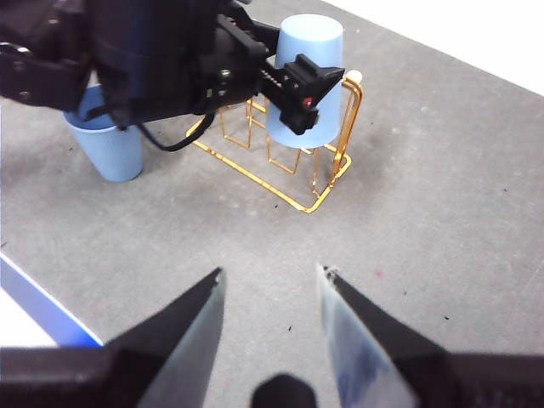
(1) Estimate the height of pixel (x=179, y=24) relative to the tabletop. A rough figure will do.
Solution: 29 centimetres.
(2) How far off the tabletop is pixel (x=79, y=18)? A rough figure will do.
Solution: 29 centimetres.
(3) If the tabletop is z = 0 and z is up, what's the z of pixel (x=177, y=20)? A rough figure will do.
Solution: 30 centimetres.
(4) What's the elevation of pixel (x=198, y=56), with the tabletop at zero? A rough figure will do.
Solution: 27 centimetres.
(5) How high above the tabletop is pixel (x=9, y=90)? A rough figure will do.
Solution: 25 centimetres.
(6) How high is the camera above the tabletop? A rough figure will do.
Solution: 43 centimetres.
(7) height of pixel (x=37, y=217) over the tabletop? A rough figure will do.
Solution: 0 centimetres.
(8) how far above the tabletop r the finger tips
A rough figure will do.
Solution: 31 centimetres.
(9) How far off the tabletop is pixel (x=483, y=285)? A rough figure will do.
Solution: 0 centimetres.
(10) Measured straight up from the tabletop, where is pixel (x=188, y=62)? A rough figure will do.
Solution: 26 centimetres.
